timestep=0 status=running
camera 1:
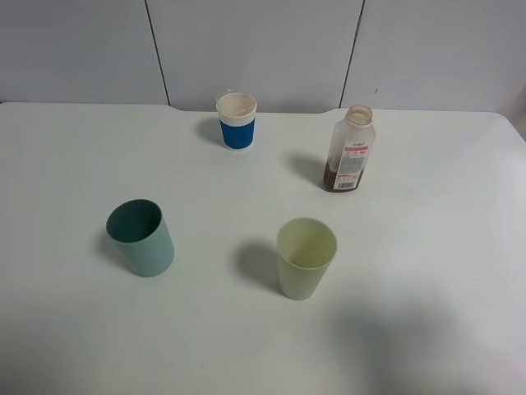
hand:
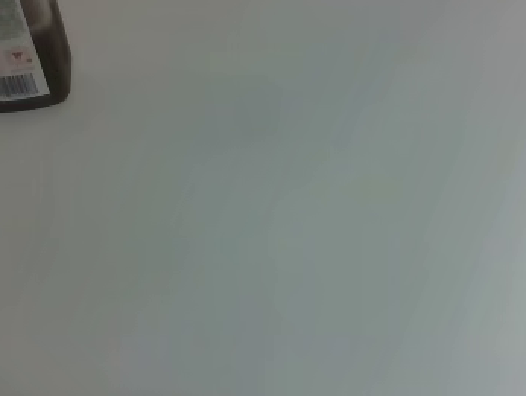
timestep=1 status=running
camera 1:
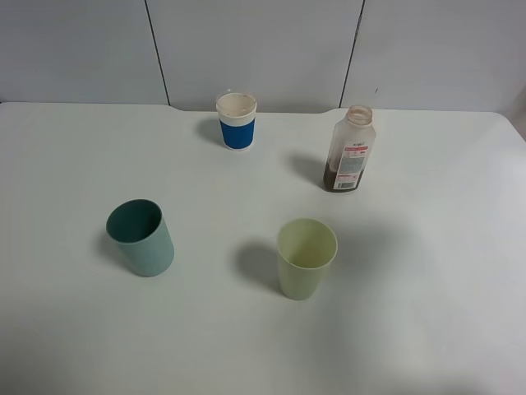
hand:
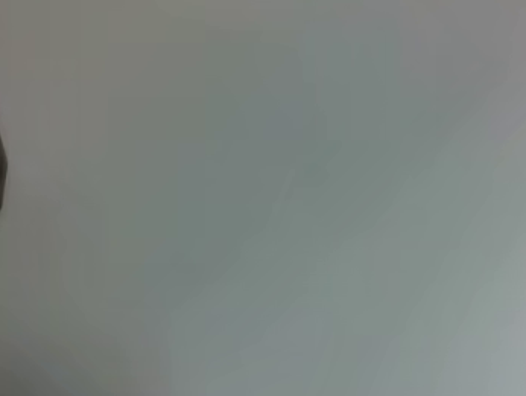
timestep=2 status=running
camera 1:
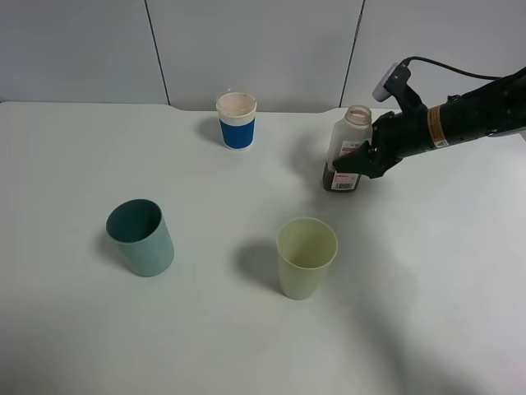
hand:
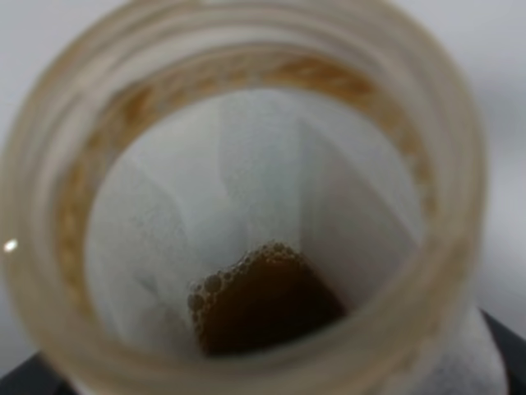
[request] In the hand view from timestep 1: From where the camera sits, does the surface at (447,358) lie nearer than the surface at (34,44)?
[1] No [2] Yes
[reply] 2
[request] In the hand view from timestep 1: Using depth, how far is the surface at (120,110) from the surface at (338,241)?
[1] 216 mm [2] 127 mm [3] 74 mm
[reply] 2
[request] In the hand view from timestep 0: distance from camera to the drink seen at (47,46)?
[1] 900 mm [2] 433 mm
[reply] 2
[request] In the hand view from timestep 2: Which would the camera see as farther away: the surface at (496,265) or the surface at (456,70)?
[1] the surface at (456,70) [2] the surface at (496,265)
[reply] 1
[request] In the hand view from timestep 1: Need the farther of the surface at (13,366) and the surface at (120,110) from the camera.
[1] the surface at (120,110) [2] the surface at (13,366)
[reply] 1
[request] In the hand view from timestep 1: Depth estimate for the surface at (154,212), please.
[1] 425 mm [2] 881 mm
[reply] 1
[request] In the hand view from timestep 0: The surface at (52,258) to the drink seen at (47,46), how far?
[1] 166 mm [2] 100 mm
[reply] 2
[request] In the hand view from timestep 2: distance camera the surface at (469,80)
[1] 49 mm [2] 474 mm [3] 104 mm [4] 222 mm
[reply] 4
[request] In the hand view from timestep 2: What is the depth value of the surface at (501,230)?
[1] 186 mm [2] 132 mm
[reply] 1
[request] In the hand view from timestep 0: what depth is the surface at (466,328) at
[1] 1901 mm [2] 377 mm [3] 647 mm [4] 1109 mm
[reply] 2
